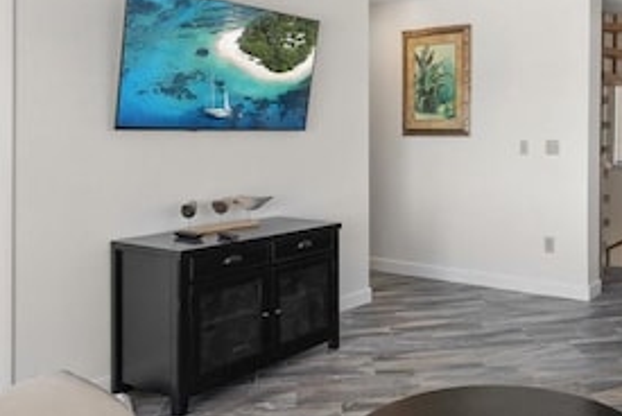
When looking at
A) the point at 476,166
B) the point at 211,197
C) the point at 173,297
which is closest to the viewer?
the point at 173,297

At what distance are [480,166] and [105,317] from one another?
2.91 meters

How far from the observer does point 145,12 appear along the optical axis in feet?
10.9

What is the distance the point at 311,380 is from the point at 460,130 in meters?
2.54

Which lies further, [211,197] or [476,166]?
[476,166]

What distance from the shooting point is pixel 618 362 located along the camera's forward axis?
133 inches

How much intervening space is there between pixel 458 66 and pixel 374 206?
149 centimetres

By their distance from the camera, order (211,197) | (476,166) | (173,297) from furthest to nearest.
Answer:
(476,166)
(211,197)
(173,297)

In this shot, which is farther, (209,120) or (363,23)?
(363,23)

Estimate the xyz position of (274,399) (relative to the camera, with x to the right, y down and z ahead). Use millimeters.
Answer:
(-131, 859, 3294)

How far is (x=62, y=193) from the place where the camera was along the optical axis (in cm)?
330

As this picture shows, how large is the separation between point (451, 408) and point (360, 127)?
114 inches

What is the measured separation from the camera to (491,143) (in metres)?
5.07

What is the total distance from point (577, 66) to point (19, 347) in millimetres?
3626

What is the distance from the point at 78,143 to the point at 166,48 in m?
0.59

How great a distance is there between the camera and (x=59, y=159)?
3.28m

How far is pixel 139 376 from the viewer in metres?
3.43

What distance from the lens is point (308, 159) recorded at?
171 inches

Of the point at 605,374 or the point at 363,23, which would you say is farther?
the point at 363,23

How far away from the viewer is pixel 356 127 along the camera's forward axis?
15.2 ft

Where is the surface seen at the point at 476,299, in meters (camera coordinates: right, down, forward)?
(1.20, 0.66, 4.83)

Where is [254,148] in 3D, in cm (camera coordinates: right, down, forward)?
(-29, -35, 405)

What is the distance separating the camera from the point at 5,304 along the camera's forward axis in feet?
10.5
